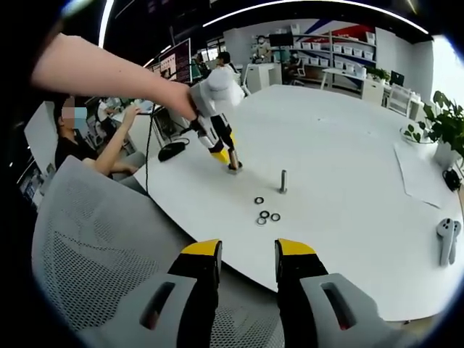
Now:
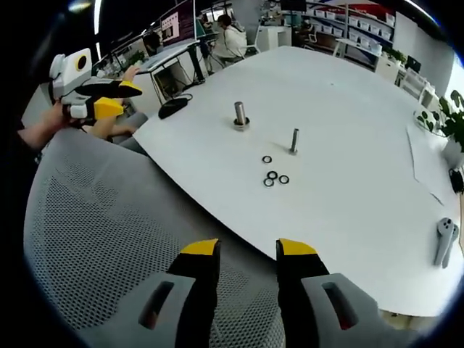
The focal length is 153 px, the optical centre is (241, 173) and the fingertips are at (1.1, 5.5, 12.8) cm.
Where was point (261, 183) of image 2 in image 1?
[254, 222]
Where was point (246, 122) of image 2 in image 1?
[239, 166]
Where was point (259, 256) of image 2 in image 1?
[257, 288]
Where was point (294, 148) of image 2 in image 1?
[284, 187]
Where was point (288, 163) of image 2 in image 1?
[279, 202]
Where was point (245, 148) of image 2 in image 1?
[238, 191]
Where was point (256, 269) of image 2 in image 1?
[254, 300]
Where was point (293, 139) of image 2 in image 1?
[282, 179]
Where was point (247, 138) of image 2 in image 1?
[240, 181]
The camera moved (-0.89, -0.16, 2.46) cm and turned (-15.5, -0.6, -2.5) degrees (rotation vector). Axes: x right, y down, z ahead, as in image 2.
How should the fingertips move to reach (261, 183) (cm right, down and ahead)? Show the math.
Match in image 1: (254, 222)
Lens distortion: small
With the camera's turn undone = (254, 222) rotated by (15.5, 0.6, 2.5) degrees = (254, 180)
Disparity in x = 254 - 261 = -7 px, too small to triangulate
Depth: about 26.5 cm
Right of the camera: about 3.6 cm
Down from the camera: about 1.6 cm
From the fingertips = (right, down, depth) - fingertips = (3.6, 1.6, 26.5) - (1.1, 5.5, 12.8) = (2.5, -3.9, 13.7) cm
Is that point where the fingertips would close? no
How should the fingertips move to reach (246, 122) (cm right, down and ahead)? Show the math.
Match in image 1: (239, 166)
Lens distortion: small
With the camera's turn undone = (239, 166) rotated by (15.5, 0.6, 2.5) degrees = (242, 123)
Disparity in x = 242 - 246 = -4 px, too small to triangulate
Depth: about 33.4 cm
Right of the camera: about 1.3 cm
Down from the camera: about -11.6 cm
From the fingertips = (right, down, depth) - fingertips = (1.3, -11.6, 33.4) - (1.1, 5.5, 12.8) = (0.2, -17.1, 20.6) cm
Is that point where the fingertips would close? no
